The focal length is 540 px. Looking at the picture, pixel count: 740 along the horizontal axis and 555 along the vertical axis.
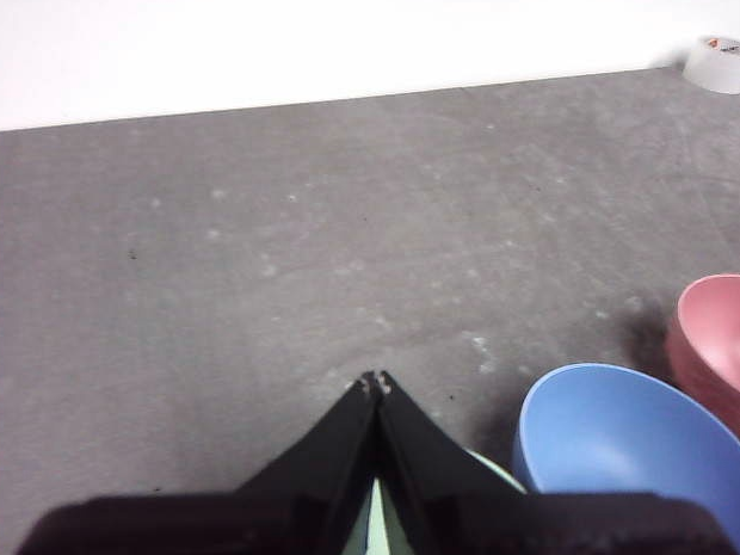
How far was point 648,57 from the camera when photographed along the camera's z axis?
3.221 ft

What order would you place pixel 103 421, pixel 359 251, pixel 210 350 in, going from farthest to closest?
pixel 359 251, pixel 210 350, pixel 103 421

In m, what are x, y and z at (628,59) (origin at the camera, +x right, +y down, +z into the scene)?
(0.460, -0.389, 0.967)

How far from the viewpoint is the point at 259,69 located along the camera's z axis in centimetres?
75.9

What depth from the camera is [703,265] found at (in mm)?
577

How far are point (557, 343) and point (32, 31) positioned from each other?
678 millimetres

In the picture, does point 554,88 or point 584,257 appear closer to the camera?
point 584,257

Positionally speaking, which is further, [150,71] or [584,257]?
[150,71]

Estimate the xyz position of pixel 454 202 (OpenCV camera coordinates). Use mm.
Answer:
(99, -89, 637)

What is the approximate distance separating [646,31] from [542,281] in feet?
2.163

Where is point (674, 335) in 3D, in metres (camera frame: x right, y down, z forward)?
(0.232, 0.045, 0.412)

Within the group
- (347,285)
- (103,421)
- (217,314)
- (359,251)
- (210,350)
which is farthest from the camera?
(359,251)

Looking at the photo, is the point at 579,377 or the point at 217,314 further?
the point at 217,314

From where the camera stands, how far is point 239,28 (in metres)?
0.715

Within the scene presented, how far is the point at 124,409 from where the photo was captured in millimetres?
404

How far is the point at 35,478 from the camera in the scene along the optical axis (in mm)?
362

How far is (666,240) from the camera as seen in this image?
607 mm

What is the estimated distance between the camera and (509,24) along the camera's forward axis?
2.762 feet

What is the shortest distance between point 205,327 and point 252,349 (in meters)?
0.048

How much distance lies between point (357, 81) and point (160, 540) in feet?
2.727

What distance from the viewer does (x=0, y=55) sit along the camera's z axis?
25.26 inches

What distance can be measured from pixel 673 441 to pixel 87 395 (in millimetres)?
420

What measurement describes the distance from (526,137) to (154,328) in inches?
22.15
